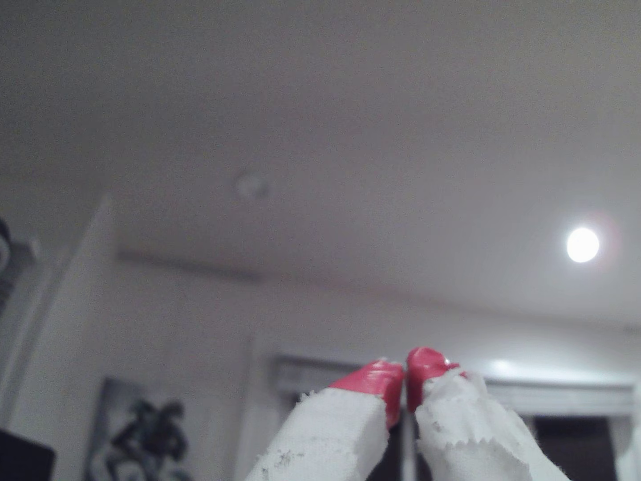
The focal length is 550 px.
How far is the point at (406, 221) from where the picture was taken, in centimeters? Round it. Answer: 200 cm.
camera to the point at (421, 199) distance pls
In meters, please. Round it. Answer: 1.92 m.
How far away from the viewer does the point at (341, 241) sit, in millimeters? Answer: 2115 mm.
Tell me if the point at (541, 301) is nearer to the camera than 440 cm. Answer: Yes.
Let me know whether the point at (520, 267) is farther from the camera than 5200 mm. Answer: No.
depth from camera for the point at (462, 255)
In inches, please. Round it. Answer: 82 in.
